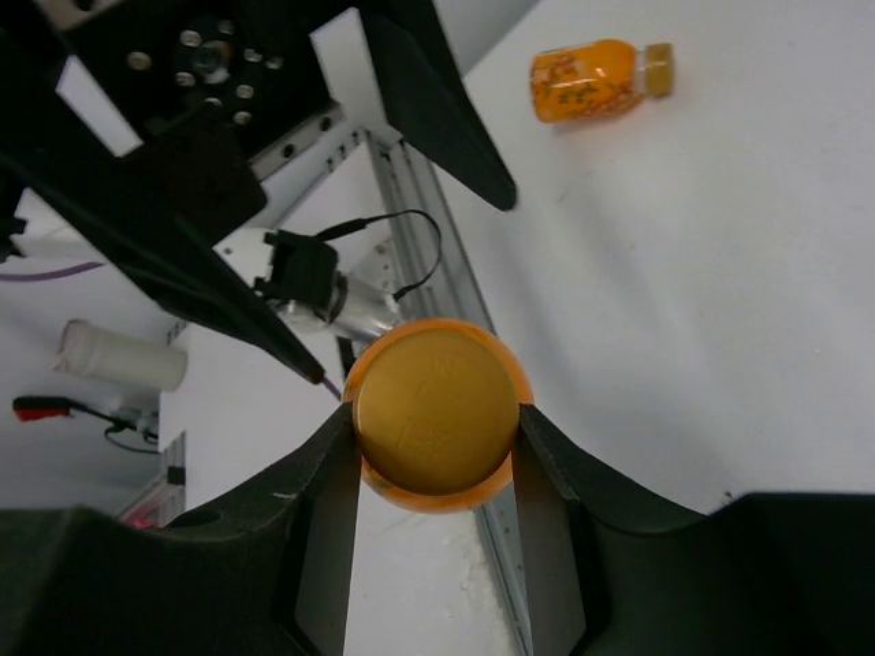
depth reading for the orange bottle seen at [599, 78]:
18 inches
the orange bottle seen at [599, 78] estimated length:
5 inches
